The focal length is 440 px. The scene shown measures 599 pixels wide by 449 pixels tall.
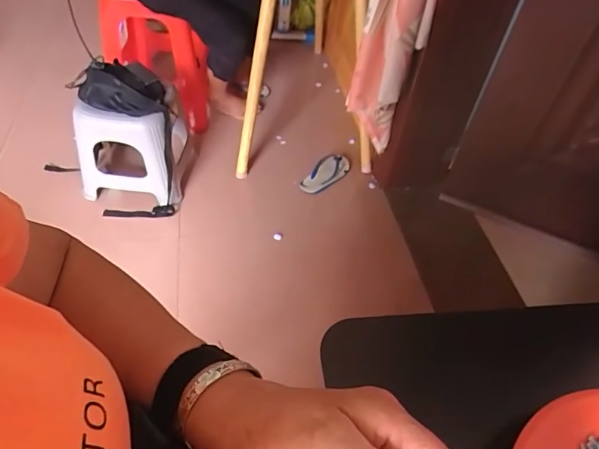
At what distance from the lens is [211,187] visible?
1578 millimetres

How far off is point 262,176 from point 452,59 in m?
0.732

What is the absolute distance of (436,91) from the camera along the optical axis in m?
1.332

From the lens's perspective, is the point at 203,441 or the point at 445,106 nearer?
the point at 203,441

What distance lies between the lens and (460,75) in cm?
131.4

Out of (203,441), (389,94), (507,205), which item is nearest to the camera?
(203,441)

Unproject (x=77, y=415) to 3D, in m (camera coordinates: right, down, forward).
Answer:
(-0.090, 0.077, 0.179)

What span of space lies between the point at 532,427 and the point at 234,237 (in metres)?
1.302

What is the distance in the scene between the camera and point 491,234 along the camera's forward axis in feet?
5.056

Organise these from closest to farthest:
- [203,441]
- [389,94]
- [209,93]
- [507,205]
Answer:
[203,441] → [389,94] → [507,205] → [209,93]

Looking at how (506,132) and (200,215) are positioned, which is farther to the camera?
(200,215)

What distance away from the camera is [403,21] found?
1.078 m

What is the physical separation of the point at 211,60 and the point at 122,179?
1.526ft

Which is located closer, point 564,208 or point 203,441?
point 203,441

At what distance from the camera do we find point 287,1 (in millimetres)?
2345

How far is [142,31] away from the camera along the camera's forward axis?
6.200 ft

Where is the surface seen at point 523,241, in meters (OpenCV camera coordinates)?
(0.754, 0.057, 1.486)

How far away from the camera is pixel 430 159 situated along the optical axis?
4.967 ft

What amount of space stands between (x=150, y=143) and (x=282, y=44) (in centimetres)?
125.2

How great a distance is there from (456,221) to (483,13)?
694 mm

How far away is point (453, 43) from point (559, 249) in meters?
0.740

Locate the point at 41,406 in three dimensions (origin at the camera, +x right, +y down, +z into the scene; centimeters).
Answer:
(-9.9, 7.0, 17.0)

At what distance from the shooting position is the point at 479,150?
1.415 m
